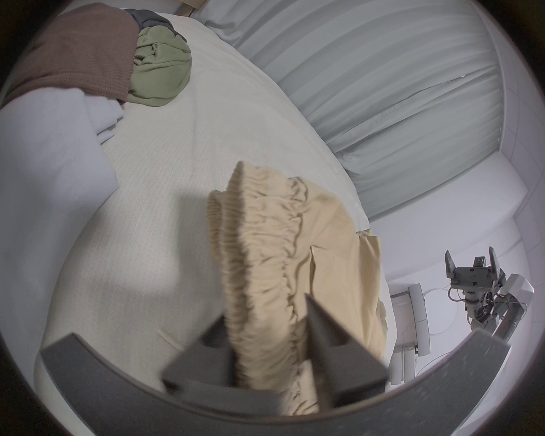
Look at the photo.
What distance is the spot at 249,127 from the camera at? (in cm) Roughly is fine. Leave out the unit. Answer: 19
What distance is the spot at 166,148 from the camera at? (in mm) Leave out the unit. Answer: 92
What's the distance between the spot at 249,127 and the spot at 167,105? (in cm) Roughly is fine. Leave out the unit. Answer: 12
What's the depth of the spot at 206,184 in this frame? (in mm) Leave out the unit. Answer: 109
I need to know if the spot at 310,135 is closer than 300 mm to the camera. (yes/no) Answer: no
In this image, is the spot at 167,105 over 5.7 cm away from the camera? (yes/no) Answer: yes
